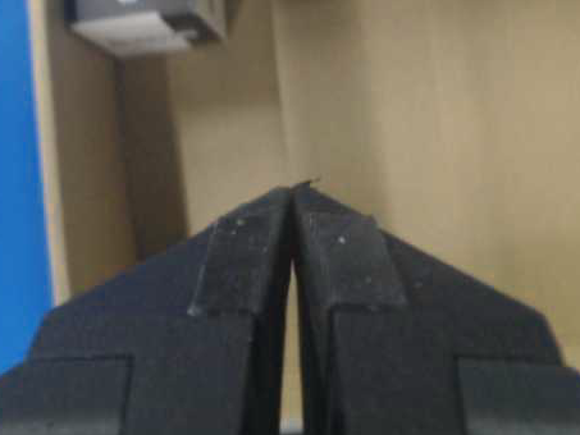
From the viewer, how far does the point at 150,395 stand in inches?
3.11

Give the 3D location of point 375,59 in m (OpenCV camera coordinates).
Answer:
(0.036, -0.066, 0.346)

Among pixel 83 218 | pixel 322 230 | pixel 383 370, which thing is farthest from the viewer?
pixel 83 218

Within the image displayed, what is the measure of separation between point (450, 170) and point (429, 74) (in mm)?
41

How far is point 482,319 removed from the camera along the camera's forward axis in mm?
90

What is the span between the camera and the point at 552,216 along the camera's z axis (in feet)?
1.114

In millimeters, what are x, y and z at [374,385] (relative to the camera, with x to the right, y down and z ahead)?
(8, 16, 82)

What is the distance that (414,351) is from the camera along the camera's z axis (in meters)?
0.083

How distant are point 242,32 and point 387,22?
6.1cm

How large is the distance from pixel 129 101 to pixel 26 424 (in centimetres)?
28.6

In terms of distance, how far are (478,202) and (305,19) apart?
0.104 meters

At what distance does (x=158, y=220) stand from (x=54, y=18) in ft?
0.326

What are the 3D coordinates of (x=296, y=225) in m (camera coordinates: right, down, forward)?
(0.001, 0.001, 0.144)

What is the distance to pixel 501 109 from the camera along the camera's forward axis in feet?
1.120

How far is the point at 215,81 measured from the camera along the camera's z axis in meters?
0.351

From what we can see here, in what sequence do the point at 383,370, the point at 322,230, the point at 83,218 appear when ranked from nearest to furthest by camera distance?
1. the point at 383,370
2. the point at 322,230
3. the point at 83,218

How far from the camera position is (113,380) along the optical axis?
3.14 inches

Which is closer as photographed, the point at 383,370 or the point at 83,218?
the point at 383,370

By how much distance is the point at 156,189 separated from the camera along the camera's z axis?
0.353 metres

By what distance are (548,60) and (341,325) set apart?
0.278 meters

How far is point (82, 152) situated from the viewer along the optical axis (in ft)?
0.974

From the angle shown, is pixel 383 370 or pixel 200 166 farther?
pixel 200 166

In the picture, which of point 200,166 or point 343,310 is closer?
point 343,310
